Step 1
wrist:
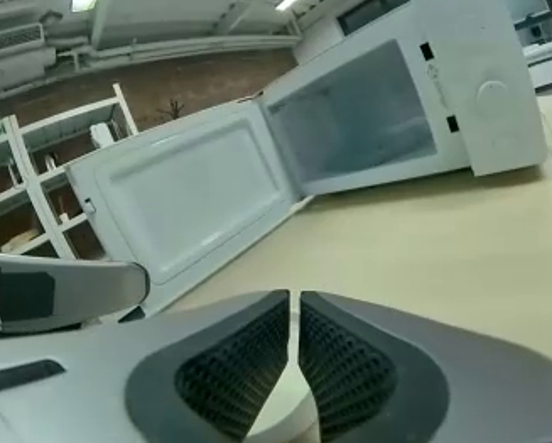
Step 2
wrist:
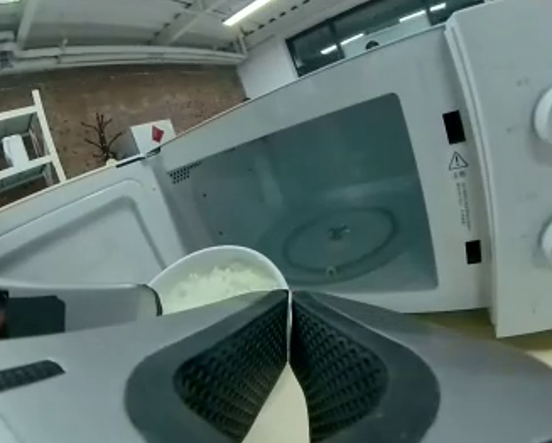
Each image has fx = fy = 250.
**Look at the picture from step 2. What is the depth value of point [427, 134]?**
~0.15 meters.

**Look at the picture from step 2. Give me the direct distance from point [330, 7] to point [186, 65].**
~2.57 meters.

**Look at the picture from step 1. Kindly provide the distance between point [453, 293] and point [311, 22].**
~5.23 meters.

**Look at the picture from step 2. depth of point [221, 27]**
~3.24 meters.

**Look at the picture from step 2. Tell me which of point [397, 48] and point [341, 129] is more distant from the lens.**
Point [341, 129].

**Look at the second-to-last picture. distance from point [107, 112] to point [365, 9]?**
~4.29 meters.

